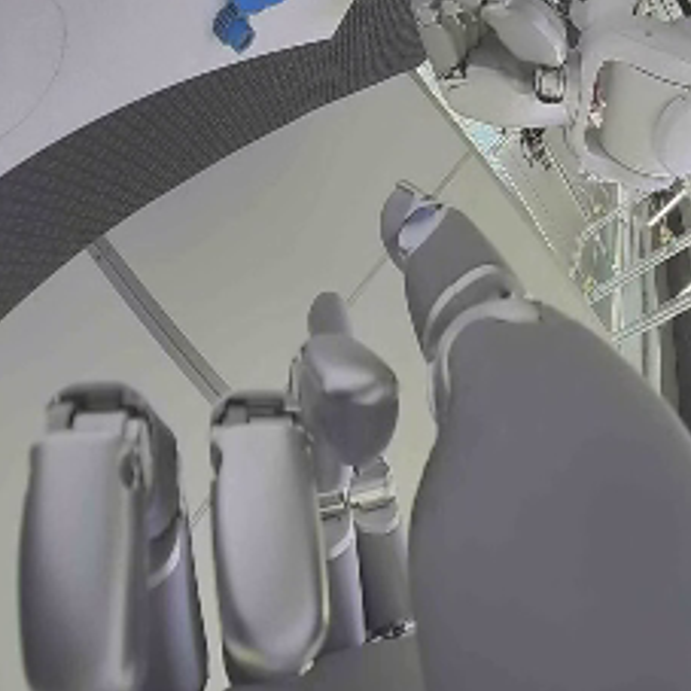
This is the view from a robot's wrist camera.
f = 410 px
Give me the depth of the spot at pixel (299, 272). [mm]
Roughly 1059 millimeters
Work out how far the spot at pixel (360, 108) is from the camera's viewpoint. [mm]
Roughly 1222 millimeters
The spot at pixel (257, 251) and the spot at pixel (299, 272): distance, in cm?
Roughly 11.6 centimeters
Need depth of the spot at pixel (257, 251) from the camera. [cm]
Roughly 102.2 centimeters
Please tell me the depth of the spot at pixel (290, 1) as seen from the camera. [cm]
Roughly 28.4 centimeters
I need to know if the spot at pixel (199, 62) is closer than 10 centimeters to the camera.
No
